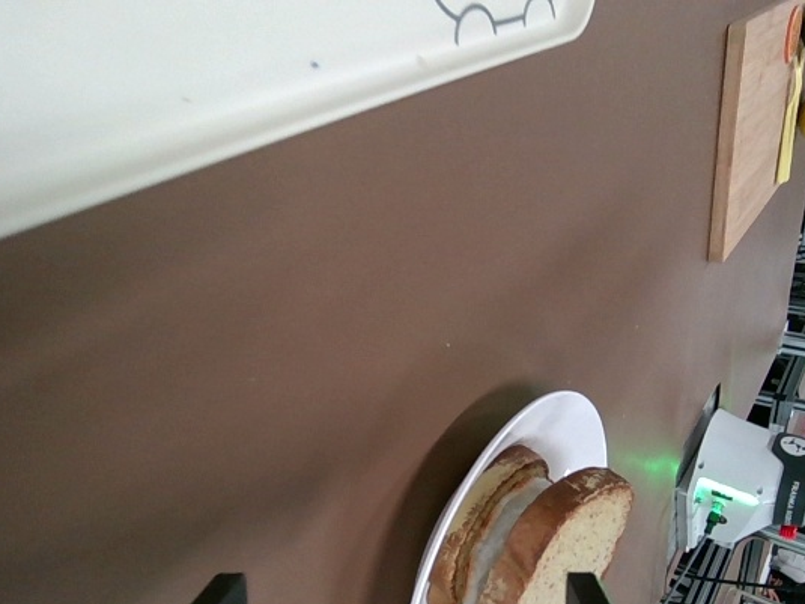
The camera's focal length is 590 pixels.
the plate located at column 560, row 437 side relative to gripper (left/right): right
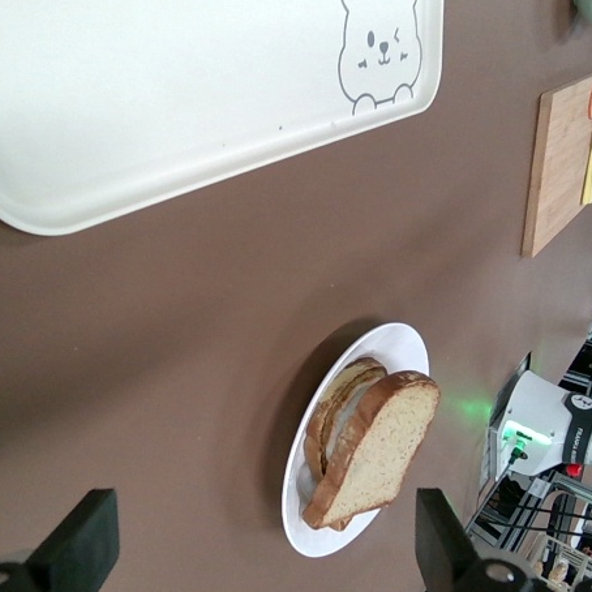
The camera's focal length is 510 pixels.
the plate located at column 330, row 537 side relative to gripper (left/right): right
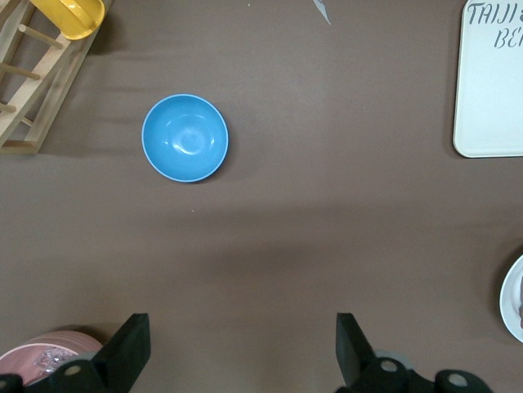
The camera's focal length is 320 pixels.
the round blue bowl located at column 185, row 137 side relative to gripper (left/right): left
